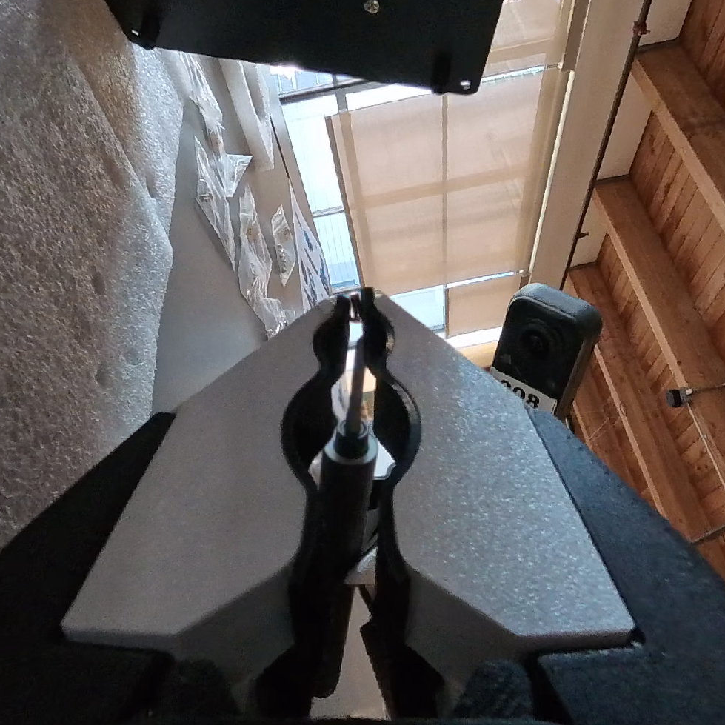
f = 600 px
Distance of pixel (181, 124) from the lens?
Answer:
The camera is 27.7 cm from pixel (181, 124).
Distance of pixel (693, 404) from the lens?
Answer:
The camera is 403.3 cm from pixel (693, 404).
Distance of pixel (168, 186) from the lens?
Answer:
The camera is 23.0 cm from pixel (168, 186).
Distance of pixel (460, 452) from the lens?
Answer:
The camera is 8.8 cm from pixel (460, 452).
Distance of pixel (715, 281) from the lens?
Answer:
The camera is 405.7 cm from pixel (715, 281).
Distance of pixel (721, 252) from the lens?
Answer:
The camera is 390.6 cm from pixel (721, 252).
